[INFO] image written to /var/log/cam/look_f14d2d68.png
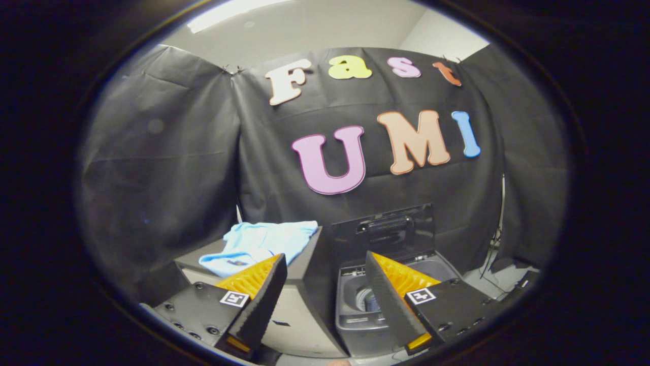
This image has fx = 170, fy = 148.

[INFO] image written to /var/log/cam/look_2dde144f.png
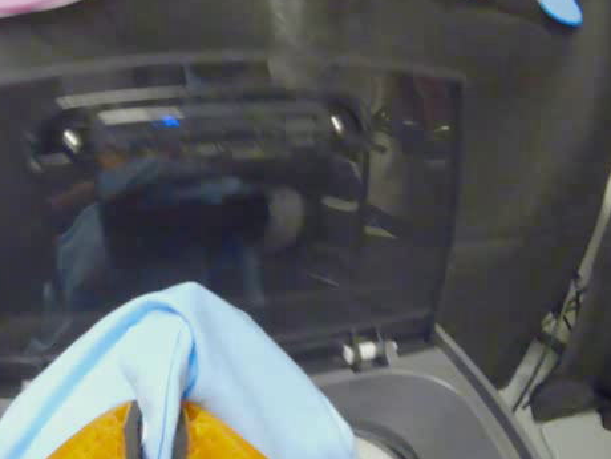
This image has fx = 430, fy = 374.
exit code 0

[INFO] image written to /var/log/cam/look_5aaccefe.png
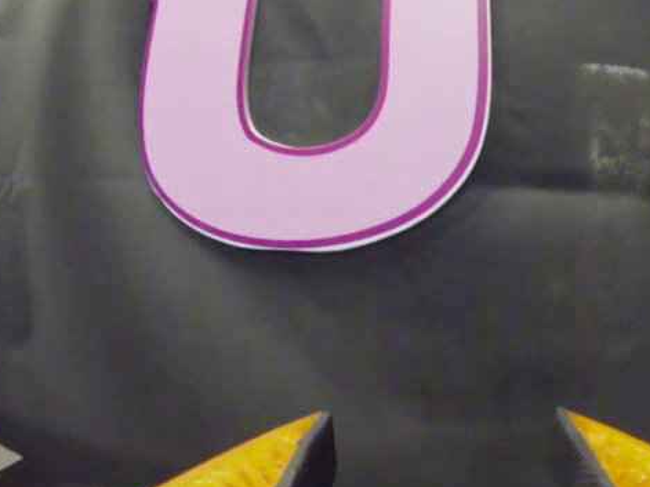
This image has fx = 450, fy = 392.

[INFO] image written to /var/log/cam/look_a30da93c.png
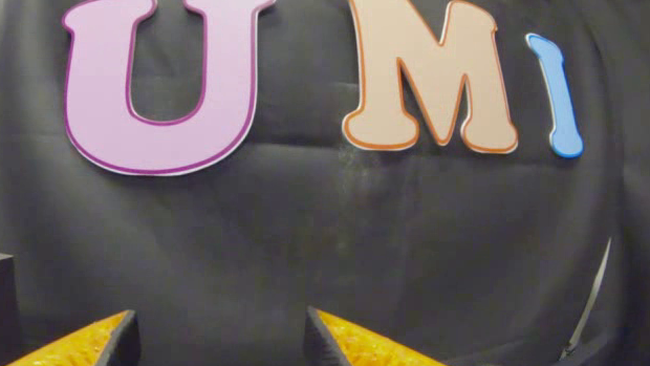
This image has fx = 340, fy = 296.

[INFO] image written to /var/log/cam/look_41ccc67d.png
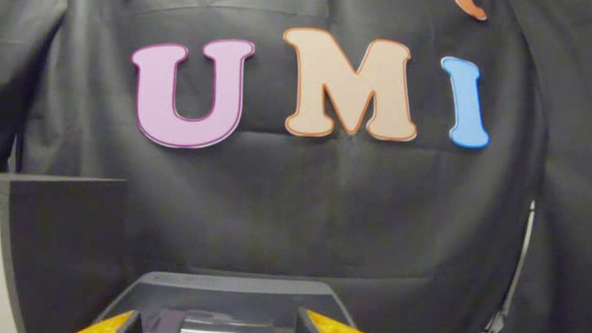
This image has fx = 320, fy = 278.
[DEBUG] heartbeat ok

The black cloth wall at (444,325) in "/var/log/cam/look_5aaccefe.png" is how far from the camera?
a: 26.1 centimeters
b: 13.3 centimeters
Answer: a
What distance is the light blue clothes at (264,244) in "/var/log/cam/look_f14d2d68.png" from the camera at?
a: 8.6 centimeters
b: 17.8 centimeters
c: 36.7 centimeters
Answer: c
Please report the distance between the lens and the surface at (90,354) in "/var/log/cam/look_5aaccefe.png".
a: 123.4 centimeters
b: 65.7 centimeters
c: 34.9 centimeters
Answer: c
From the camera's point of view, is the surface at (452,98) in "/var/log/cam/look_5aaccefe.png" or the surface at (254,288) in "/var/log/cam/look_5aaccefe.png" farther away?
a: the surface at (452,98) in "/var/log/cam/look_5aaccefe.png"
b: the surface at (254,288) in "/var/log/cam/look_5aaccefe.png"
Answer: b
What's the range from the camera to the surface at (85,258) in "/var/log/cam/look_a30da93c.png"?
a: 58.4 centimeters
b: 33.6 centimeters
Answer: b
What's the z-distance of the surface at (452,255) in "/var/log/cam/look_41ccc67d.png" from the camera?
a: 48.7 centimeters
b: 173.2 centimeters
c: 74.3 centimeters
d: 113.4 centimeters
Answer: c
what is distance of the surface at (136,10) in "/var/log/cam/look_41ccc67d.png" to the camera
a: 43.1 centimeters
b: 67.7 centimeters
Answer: b
